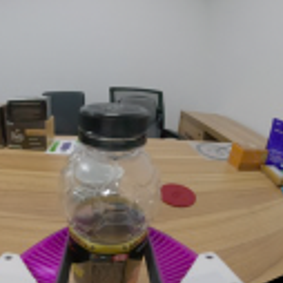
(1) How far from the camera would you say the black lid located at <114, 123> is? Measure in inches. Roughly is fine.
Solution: 4 inches
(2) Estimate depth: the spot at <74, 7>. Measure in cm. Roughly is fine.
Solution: 140 centimeters
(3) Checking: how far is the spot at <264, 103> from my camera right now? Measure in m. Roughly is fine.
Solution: 1.20 meters
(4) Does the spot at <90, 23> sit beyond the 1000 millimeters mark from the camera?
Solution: yes
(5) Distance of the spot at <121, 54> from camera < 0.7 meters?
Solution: no
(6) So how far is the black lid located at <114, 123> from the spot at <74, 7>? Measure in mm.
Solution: 1880 millimeters
